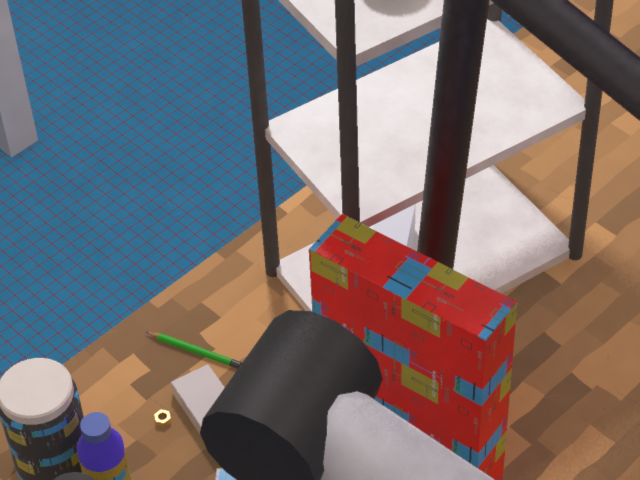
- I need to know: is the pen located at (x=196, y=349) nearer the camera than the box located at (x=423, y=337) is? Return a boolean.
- false
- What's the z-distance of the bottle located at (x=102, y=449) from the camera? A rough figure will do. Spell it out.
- six feet
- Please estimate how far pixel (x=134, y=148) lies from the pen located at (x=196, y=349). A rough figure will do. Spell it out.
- five feet
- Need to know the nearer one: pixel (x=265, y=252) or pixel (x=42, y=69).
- pixel (x=265, y=252)
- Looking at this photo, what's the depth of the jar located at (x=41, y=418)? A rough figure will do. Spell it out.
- six feet
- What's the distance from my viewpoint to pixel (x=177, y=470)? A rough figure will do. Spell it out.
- six feet
